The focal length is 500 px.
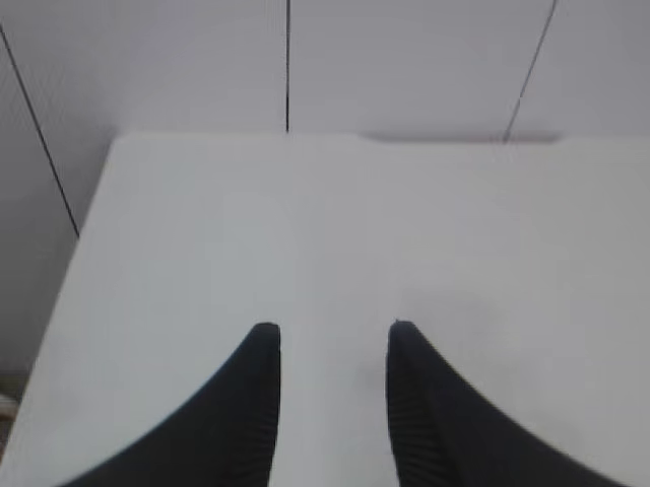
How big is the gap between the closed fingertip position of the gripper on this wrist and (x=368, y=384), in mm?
425

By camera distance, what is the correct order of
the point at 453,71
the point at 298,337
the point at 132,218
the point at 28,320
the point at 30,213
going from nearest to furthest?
the point at 298,337 → the point at 132,218 → the point at 453,71 → the point at 30,213 → the point at 28,320

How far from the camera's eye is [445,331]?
22.80 inches

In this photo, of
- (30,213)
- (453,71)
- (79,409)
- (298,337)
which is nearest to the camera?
(79,409)

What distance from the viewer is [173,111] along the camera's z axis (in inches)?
30.97

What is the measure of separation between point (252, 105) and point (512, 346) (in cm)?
51.5

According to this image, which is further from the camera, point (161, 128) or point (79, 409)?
point (161, 128)

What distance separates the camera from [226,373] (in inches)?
3.63

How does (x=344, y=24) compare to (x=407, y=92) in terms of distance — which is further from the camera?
(x=407, y=92)

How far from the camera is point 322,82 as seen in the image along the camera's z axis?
78.0 cm

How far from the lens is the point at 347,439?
1.573 feet

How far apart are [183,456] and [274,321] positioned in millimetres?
508

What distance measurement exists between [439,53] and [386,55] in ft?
0.270

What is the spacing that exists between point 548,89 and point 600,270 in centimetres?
33.2

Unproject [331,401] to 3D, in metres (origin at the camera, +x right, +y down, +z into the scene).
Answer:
(0.006, 0.176, 0.506)

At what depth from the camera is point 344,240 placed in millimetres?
669

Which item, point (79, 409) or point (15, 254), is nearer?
point (79, 409)

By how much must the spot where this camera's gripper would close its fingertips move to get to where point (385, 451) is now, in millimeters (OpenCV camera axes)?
(54, 177, 355)

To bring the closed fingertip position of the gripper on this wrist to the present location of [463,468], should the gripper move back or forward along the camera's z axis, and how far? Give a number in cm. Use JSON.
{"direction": "back", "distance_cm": 5.5}

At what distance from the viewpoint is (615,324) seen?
0.608m

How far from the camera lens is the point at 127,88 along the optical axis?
75.1cm

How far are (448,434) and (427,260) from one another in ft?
1.949

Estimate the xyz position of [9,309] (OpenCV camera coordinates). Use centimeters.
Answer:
(-66.4, 17.5, 106.0)

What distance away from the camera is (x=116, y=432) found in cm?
46.6

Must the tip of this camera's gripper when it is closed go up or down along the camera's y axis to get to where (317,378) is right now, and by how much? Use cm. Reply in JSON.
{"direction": "down", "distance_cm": 12.3}

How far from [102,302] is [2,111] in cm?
39.3

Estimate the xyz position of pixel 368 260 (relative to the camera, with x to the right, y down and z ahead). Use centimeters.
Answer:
(5.6, 4.3, 64.8)
